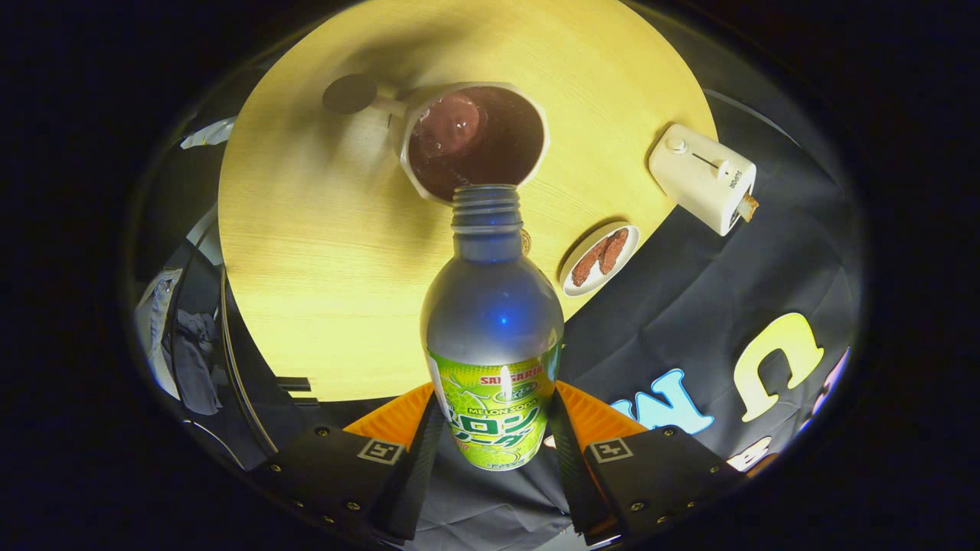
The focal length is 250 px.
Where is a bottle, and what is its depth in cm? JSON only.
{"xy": [491, 308], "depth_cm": 8.4}
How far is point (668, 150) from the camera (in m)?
0.271
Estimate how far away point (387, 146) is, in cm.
17.2
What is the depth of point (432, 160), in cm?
17.8
